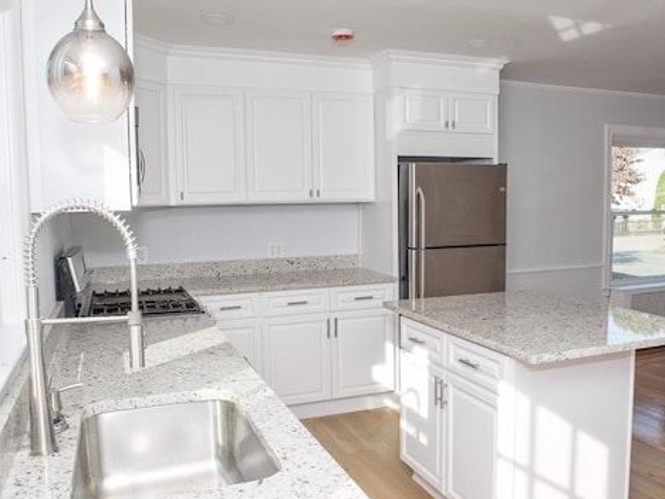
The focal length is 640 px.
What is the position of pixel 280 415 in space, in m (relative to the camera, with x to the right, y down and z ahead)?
(-0.12, 0.38, 1.48)

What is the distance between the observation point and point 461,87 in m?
4.28

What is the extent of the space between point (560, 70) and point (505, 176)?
1053mm

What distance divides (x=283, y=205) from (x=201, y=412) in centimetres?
306

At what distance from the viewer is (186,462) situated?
1597 mm

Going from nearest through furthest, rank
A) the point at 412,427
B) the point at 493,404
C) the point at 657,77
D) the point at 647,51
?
the point at 493,404 → the point at 412,427 → the point at 647,51 → the point at 657,77

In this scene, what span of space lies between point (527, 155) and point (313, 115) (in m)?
1.96

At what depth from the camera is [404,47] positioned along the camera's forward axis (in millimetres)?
3953

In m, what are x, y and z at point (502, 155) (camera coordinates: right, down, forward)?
(1.37, -0.75, 5.07)

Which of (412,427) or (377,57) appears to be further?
(377,57)

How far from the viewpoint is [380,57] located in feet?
13.6

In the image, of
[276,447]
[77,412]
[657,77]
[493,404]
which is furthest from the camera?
[657,77]

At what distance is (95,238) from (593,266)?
4.07 m

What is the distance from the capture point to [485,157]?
4.42 metres

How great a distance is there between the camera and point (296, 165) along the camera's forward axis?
4274mm

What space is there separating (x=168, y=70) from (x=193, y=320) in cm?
193

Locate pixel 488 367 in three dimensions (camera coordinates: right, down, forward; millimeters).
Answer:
(587, 445, 2374)

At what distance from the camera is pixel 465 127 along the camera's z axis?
432 cm

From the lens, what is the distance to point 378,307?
420 cm

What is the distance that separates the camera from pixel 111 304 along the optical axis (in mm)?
3195

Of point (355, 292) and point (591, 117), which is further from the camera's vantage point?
point (591, 117)

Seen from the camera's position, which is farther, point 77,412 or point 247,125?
point 247,125

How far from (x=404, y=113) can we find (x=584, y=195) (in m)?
2.20
